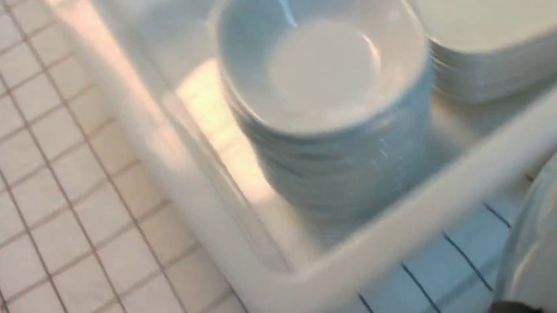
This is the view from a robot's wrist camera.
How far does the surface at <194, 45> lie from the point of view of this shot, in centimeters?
The depth is 57.5 cm.
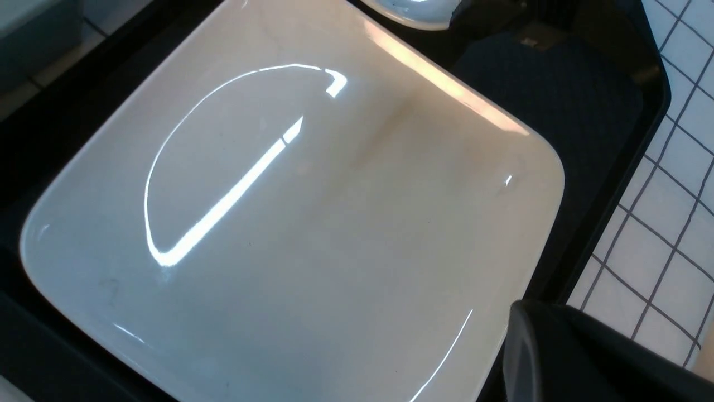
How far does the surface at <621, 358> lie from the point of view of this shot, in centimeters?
The depth is 9.1 cm.
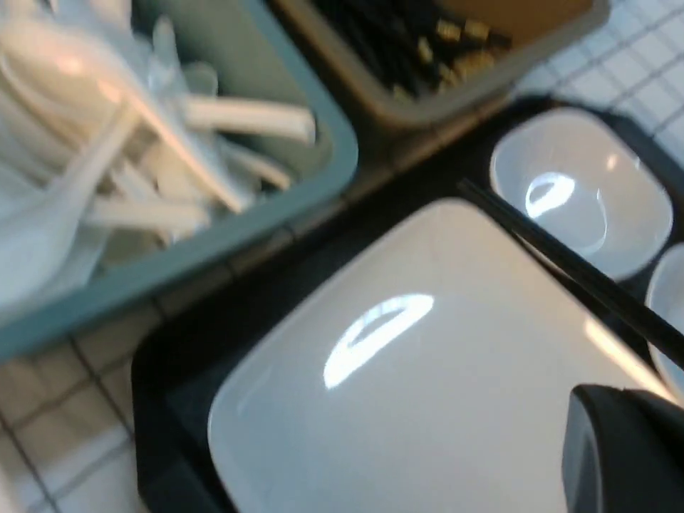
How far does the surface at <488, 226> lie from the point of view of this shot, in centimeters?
The depth is 43.2 cm.
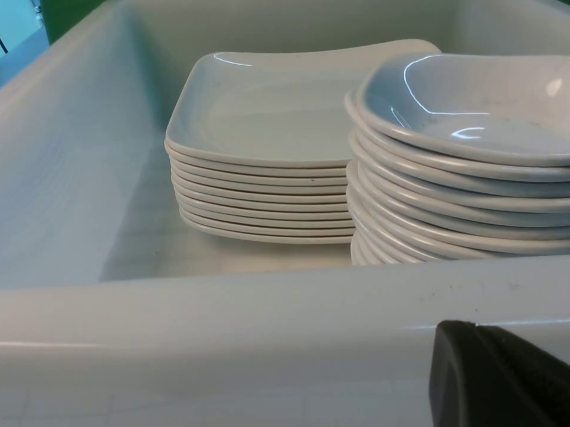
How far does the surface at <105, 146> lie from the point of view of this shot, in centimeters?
The depth is 45.6 cm.
